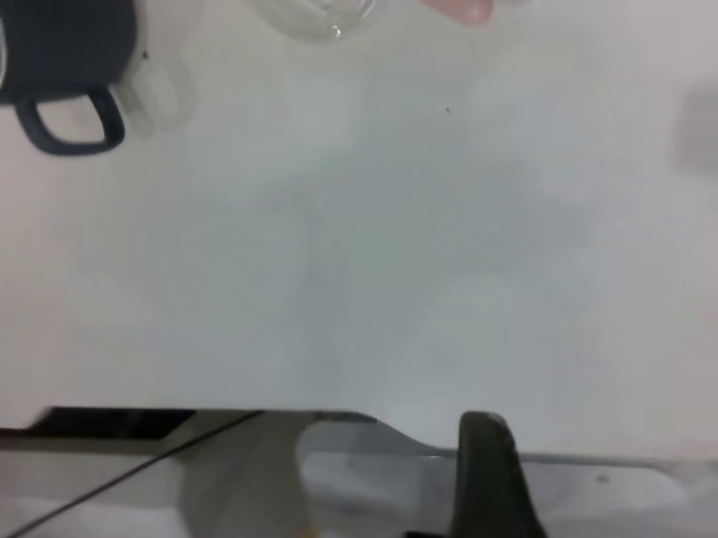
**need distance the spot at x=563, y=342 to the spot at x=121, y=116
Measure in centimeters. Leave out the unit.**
27.8

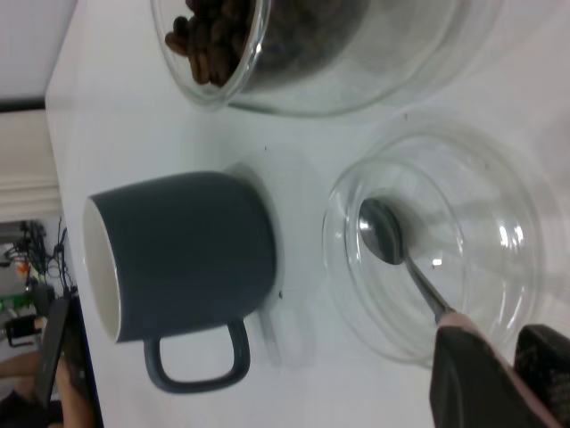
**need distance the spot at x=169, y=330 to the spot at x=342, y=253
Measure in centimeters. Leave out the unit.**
10.0

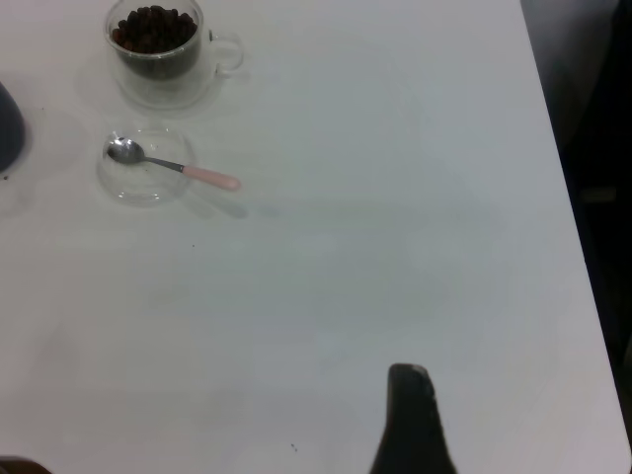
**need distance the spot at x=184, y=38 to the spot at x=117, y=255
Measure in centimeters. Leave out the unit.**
20.7

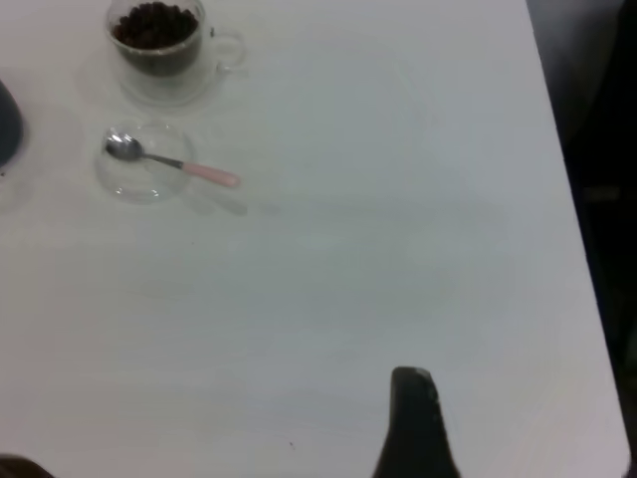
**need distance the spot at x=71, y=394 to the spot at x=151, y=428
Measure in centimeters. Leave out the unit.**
6.5

